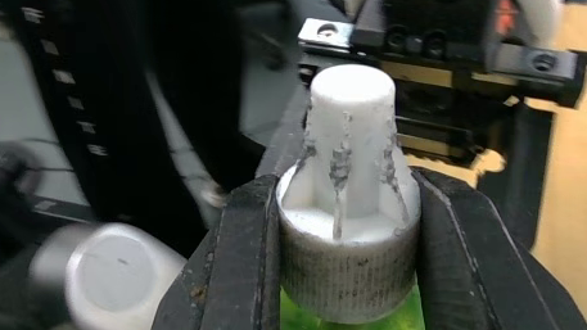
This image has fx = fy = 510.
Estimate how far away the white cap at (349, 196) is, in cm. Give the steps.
Real size ≈ 4.5 cm
Opposite edges: (349, 66), (349, 322)
Size in the image = 322 - 66 = 256 px
Depth = focal length * real size / size in the image = 510 * 4.5 / 256 = 9.0 cm
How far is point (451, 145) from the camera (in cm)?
14.9
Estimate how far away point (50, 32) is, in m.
0.560
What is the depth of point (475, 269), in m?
0.065
